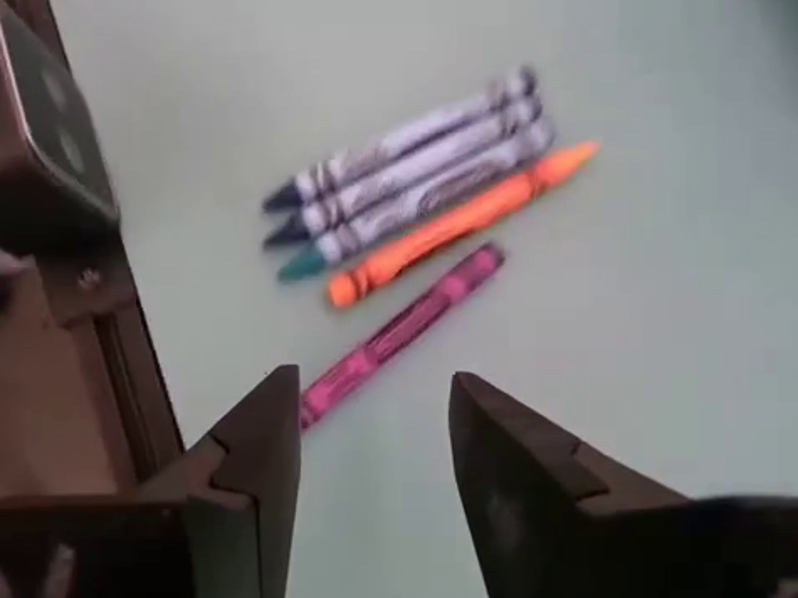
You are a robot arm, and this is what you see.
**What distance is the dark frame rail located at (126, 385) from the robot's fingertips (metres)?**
0.076 m

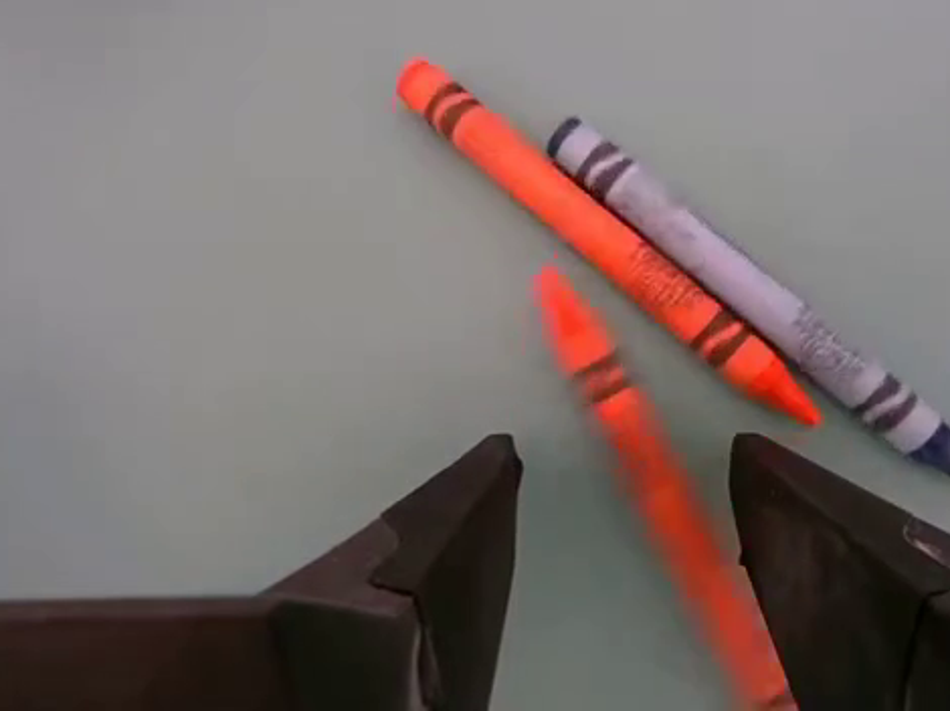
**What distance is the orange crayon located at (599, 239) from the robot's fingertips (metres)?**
0.038 m

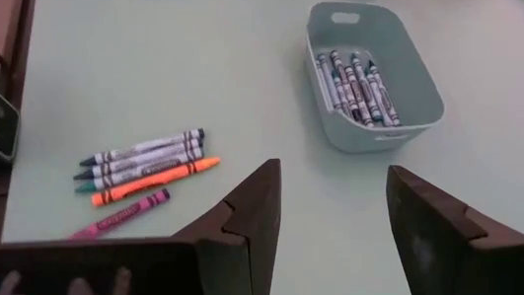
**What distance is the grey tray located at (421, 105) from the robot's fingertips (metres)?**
0.221 m

